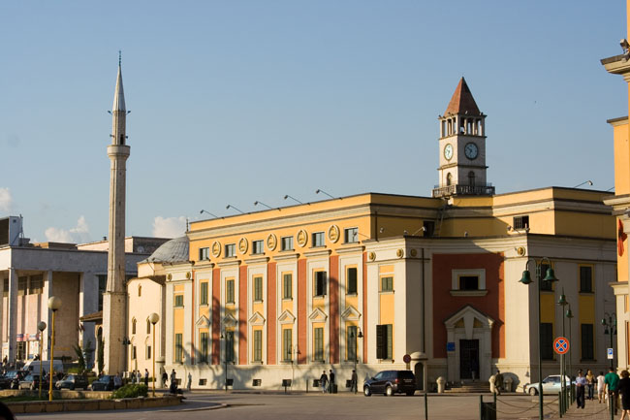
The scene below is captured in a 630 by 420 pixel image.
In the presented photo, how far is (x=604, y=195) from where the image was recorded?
238 ft

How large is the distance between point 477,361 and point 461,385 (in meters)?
2.30

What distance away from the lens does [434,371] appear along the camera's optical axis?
6950 cm

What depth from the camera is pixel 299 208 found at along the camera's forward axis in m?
78.9

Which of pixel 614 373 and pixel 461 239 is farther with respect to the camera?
pixel 461 239

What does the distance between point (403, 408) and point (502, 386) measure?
73.3 feet

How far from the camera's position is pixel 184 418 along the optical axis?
129 ft

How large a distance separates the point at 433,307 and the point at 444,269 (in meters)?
2.52

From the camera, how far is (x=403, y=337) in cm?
6894

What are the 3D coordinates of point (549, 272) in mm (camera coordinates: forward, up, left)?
(34031, -1862, -7026)

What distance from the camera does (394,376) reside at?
6209cm

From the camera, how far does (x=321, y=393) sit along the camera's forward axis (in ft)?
231

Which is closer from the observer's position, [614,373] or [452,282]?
[614,373]

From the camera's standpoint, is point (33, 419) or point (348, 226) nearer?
point (33, 419)

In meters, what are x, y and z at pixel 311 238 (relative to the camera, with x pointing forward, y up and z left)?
(77.31, -1.92, 0.23)

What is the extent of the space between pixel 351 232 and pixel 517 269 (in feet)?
38.0

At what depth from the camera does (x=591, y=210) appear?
71.6 metres

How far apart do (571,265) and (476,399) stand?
17483mm

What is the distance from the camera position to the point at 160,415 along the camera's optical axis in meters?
40.8

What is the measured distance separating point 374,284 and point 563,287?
11613 millimetres

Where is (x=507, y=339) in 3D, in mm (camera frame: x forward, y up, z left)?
(68625, -7862, -11646)
